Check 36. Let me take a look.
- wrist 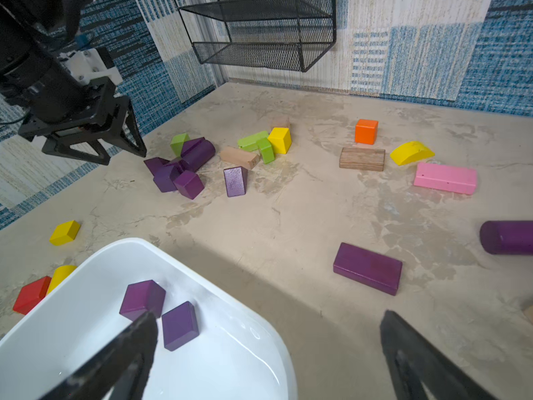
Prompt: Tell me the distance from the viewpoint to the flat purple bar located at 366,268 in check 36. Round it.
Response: Around 22cm.

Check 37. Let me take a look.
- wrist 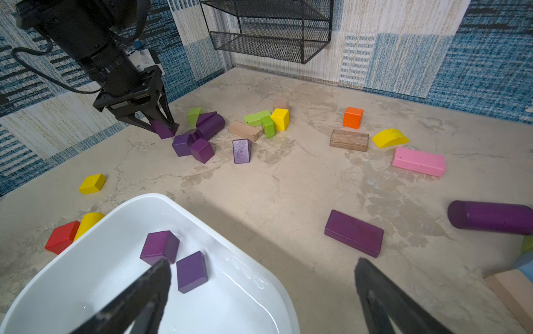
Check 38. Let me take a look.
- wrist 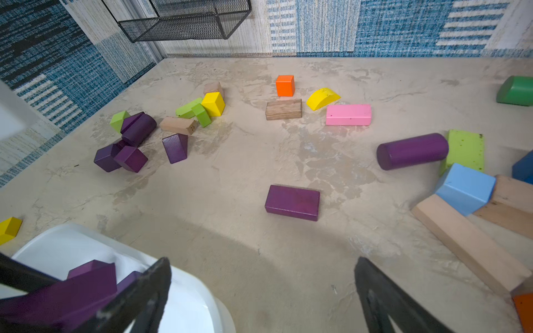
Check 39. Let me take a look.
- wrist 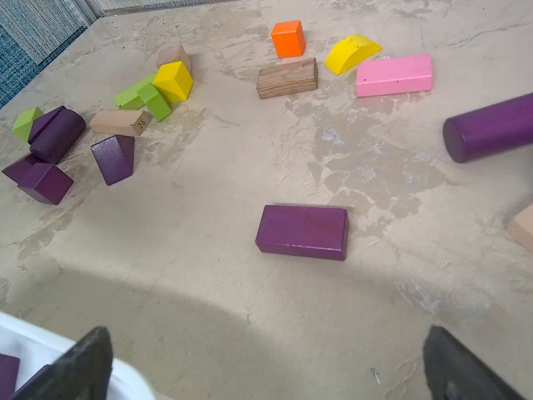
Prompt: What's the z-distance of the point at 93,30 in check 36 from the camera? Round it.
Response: Around 50cm.

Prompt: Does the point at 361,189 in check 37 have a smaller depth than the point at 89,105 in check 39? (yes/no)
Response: Yes.

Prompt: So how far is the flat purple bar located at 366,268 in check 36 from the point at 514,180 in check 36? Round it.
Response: Around 22cm.

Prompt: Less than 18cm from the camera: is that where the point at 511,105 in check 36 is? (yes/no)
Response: No.

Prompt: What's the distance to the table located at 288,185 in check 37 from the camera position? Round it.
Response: Around 30cm.

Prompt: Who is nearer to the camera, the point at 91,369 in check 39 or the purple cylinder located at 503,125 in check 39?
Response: The point at 91,369 in check 39.

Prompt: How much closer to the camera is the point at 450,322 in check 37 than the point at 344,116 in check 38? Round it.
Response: 10cm.

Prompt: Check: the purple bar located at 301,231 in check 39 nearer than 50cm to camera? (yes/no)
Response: Yes.

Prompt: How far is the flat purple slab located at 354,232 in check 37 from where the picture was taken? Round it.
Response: Around 22cm.

